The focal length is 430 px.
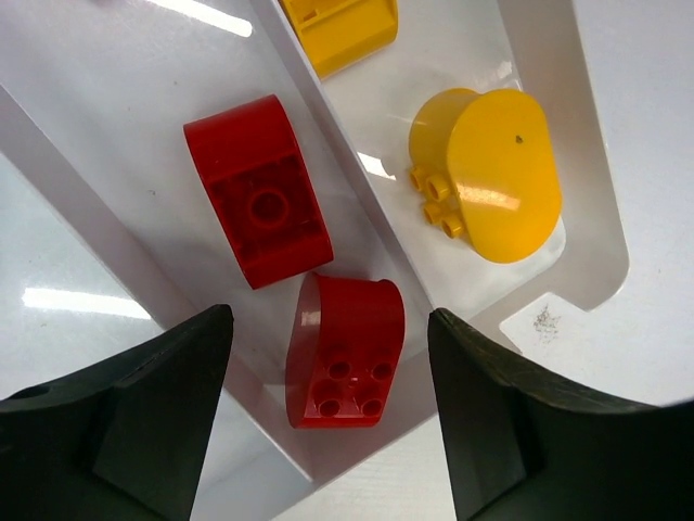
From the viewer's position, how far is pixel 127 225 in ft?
0.480

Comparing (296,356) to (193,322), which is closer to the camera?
(193,322)

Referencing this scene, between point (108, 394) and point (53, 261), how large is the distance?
3.76 inches

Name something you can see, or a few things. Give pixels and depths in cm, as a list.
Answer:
- rounded yellow brick (493,174): 14.0 cm
- red brick (345,350): 14.7 cm

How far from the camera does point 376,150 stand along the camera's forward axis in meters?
0.159

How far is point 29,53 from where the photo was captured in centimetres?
12.2

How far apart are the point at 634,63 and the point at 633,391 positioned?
7.72 inches

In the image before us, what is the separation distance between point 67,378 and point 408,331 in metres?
0.141

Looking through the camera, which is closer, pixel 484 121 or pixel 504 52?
pixel 484 121

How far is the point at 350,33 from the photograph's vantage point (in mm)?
122

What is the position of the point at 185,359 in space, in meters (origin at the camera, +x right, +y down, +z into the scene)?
(-0.040, 0.023, 0.107)

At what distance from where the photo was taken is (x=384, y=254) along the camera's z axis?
178mm

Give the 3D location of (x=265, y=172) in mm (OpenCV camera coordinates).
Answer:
(-24, -29, 131)

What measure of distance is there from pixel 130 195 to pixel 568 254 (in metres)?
0.189

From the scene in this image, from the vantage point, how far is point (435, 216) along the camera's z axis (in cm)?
16.1

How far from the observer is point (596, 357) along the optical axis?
243 mm

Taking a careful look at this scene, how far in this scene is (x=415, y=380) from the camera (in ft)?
0.632

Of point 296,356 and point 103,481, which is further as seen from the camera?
point 296,356
